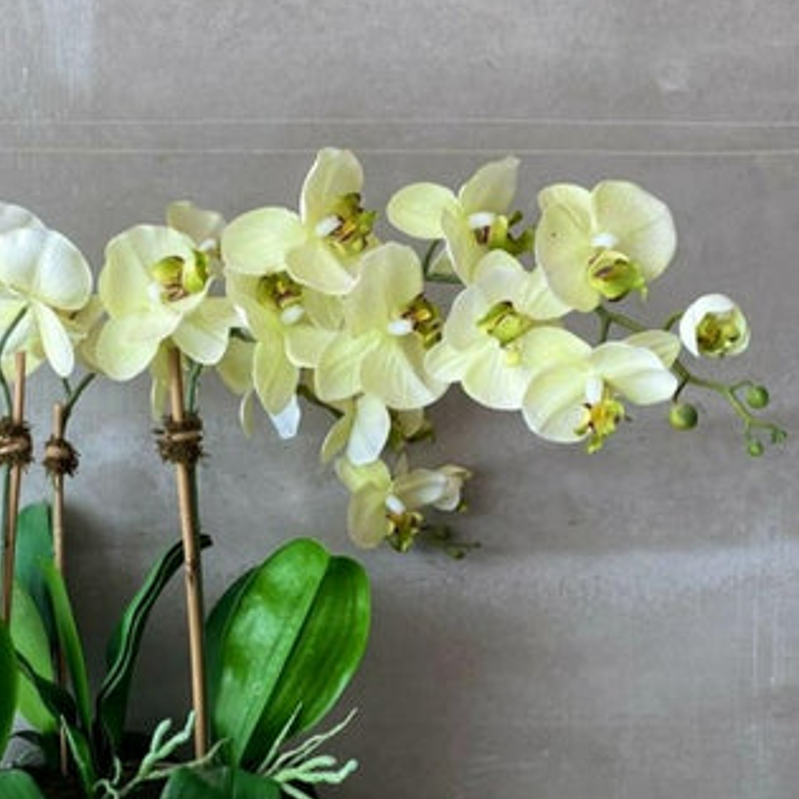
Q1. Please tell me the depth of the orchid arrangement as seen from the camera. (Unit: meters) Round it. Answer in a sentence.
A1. From the lens, the orchid arrangement is about 1.4 m away.

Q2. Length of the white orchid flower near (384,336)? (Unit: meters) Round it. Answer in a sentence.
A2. The real-world length of the white orchid flower near (384,336) comes to approximately 0.1 m.

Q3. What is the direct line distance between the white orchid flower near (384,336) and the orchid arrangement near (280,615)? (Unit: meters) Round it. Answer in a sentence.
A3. The actual distance between the white orchid flower near (384,336) and the orchid arrangement near (280,615) is close to 0.2 m.

